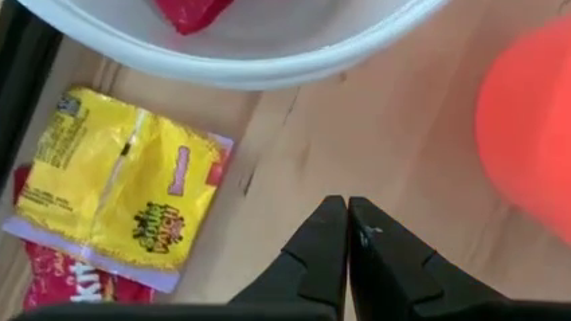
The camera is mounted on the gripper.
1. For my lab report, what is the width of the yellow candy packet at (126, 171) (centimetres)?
About 8.0 centimetres
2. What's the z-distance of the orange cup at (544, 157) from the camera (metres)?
About 0.160 metres
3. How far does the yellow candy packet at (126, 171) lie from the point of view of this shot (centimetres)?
About 20.2 centimetres
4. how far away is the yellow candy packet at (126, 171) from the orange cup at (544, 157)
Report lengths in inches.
About 7.0 inches
